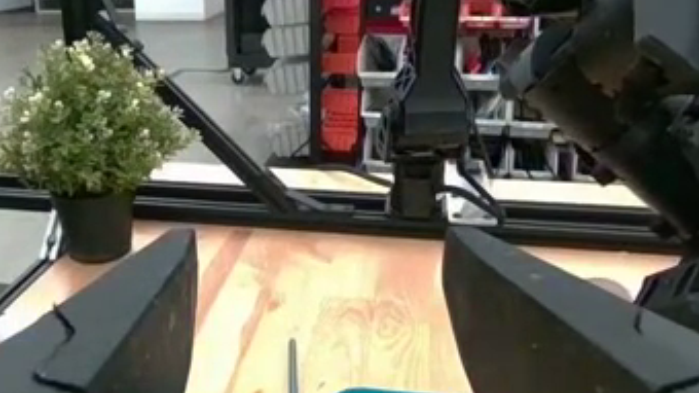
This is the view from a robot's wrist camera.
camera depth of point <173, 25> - 5.1 m
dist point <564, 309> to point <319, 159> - 2.6 m
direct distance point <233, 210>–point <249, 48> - 2.7 m
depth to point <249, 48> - 3.3 m
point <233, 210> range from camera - 0.7 m
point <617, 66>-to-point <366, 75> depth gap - 2.1 m
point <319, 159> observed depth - 2.7 m
